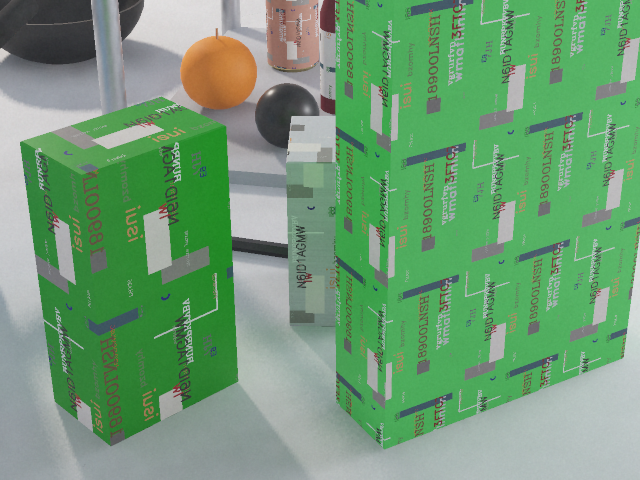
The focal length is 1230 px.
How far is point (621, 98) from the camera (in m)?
0.712
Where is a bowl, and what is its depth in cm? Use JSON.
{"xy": [65, 36], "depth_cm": 125.0}
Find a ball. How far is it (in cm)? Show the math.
Location: (281, 111)
Endpoints: (261, 135), (306, 89)
Size in the image = sqrt((306 - 261)**2 + (135 - 89)**2) = 64 px
Real size ~ 5.6 cm
Distance = focal length * real size / size in the image = 1230 * 5.6 / 64 = 107.6 cm
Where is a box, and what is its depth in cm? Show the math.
Location: (134, 263)
Endpoints: (119, 110), (161, 420)
Size in the image = sqrt((161 - 119)**2 + (420 - 110)**2) = 313 px
Real size ~ 19.1 cm
Distance = focal length * real size / size in the image = 1230 * 19.1 / 313 = 75.1 cm
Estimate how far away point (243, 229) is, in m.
0.980
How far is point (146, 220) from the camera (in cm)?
69.3
